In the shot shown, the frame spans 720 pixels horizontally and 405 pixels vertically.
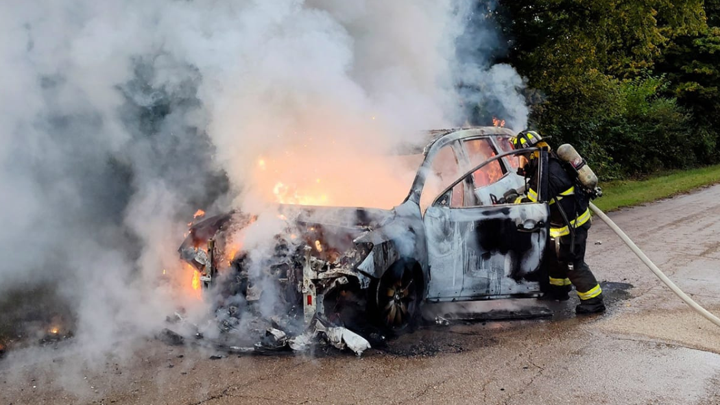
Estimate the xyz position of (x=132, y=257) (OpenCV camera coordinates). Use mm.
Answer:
(-2526, 606, 8048)

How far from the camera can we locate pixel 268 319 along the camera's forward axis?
20.0ft

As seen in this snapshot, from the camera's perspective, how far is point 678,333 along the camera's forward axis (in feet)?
20.5

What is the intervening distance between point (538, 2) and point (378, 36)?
7.92 m

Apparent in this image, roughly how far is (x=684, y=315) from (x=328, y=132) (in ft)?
12.4

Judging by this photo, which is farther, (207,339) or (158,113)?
(158,113)

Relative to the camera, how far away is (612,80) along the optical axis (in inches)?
729

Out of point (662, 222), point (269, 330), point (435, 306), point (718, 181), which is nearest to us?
point (269, 330)

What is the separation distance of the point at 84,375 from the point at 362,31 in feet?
16.9

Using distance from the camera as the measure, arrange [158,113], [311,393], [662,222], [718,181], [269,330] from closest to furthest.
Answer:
[311,393], [269,330], [158,113], [662,222], [718,181]

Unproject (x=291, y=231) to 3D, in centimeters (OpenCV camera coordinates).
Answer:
(-56, 24, 597)

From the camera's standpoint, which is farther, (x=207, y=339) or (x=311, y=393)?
(x=207, y=339)

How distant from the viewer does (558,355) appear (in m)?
5.63

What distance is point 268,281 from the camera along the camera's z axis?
6032mm

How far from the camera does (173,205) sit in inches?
301

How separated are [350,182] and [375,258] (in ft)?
4.04

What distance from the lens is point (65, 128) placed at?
339 inches

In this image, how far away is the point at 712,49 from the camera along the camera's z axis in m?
31.3

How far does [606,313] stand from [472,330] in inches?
58.2

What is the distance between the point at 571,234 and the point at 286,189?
8.76ft

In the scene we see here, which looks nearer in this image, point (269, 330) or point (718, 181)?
point (269, 330)

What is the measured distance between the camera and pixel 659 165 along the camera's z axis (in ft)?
92.2

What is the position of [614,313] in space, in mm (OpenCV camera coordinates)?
(2422, 1058, 6952)
